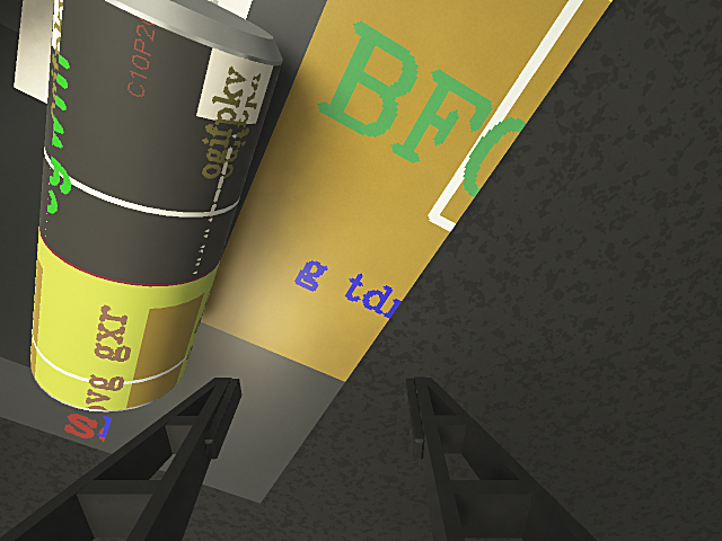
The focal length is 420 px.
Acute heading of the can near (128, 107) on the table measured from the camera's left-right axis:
66°
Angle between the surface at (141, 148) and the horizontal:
16°
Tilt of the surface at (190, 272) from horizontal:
57°
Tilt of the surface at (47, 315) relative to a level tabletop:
29°
